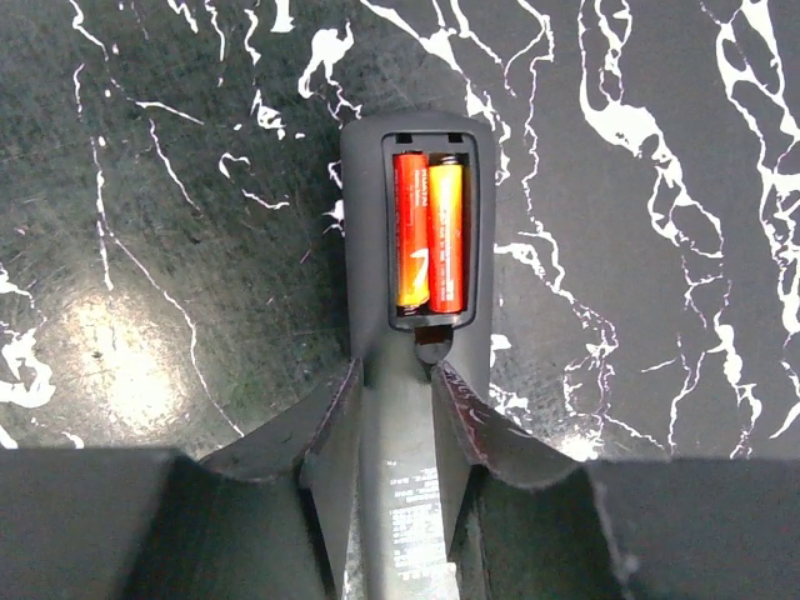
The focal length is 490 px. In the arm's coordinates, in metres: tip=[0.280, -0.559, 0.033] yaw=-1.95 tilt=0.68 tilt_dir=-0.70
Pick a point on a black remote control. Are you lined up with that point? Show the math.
Black remote control: at (415, 319)
Spot straight below the gripper: (395, 367)
Error right in the image ≈ 0.004 m
Error up in the image ≈ 0.016 m
Image right, in the arm's axes = (cos(yaw), sin(yaw)) = (cos(-1.95), sin(-1.95)) = (-0.370, -0.929)
Image up, in the arm's axes = (-sin(yaw), cos(yaw)) = (0.929, -0.370)
Move = error right × image right + error up × image up = 0.004 × (-0.370, -0.929) + 0.016 × (0.929, -0.370) = (0.013, -0.010) m
Goal = tip + move = (0.280, -0.559) + (0.013, -0.010) = (0.293, -0.569) m
Length of the move = √(0.013² + (-0.010)²) = 0.016 m
Lined up (within 0.02 m)? 0.016 < 0.02, so yes
